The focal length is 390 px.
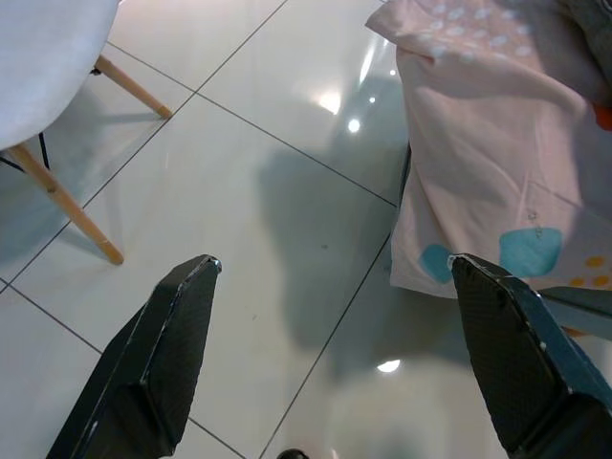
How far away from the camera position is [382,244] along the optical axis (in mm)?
855

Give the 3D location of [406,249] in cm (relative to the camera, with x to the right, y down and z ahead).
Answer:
(11.0, 3.1, 44.6)

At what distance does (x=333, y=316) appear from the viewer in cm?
79.3

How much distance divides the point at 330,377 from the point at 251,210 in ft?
1.266

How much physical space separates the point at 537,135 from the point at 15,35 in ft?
1.996

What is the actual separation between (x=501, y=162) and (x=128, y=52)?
1.017m

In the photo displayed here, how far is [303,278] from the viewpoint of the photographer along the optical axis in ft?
2.678

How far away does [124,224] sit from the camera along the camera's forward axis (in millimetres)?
831

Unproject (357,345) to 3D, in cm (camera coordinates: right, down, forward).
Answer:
(9.3, 24.8, 77.5)

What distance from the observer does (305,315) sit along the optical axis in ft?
2.588

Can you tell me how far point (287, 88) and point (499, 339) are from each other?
1010 mm

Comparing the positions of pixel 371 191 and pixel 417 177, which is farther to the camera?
pixel 371 191

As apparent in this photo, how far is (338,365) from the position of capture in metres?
0.757

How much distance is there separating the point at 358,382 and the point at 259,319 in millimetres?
228

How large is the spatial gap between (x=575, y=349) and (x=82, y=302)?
0.879 metres

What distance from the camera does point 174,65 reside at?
1020mm

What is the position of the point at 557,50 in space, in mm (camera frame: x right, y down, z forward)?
(235, -164, 370)

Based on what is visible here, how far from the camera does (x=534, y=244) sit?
353mm

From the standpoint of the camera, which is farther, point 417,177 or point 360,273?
point 360,273

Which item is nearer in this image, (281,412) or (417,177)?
(417,177)

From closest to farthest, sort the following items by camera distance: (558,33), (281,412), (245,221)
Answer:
(558,33)
(281,412)
(245,221)

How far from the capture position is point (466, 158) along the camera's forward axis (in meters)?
0.388

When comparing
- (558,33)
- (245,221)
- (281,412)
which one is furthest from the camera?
(245,221)
